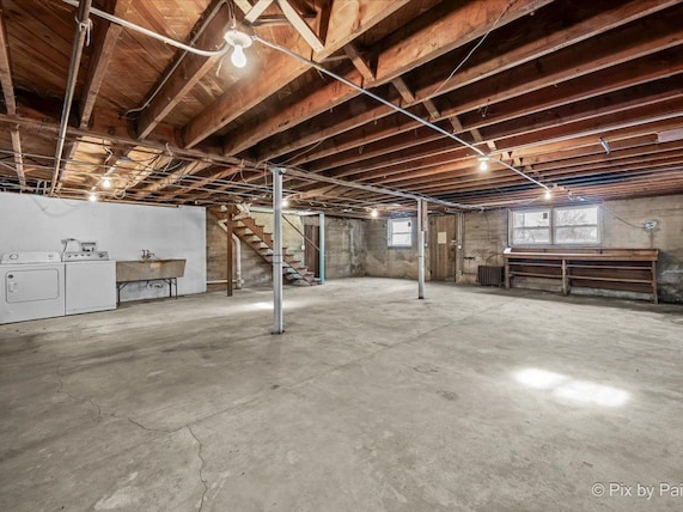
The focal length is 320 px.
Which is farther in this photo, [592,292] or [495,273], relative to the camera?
[495,273]

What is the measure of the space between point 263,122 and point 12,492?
117 inches

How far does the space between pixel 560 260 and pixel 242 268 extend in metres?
8.29

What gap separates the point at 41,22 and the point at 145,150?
1.96 meters

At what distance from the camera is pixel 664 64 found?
201 centimetres

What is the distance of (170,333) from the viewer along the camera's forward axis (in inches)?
169

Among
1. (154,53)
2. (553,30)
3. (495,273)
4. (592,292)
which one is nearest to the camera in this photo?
(553,30)

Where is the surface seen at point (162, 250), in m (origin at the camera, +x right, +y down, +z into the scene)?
(-4.21, -0.12, 7.52)

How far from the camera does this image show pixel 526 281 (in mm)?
8330

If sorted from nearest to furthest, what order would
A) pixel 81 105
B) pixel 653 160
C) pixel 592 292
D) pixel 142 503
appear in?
1. pixel 142 503
2. pixel 81 105
3. pixel 653 160
4. pixel 592 292

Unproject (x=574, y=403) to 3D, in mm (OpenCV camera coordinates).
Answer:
(1681, 1064, 2235)

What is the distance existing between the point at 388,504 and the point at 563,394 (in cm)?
180

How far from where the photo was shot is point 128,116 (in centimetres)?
309

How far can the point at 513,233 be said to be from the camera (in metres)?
8.57

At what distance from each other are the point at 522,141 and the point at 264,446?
3.74 m

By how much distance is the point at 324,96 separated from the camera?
2.49m

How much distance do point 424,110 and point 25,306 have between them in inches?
259

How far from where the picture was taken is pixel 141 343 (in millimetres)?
3821

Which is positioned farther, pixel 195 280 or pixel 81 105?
pixel 195 280

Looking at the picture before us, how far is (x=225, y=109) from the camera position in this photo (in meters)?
2.68

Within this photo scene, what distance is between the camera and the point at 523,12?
4.90 ft

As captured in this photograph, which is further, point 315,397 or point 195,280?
point 195,280

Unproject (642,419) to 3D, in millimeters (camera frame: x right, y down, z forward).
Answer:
(1970, 1067, 2017)
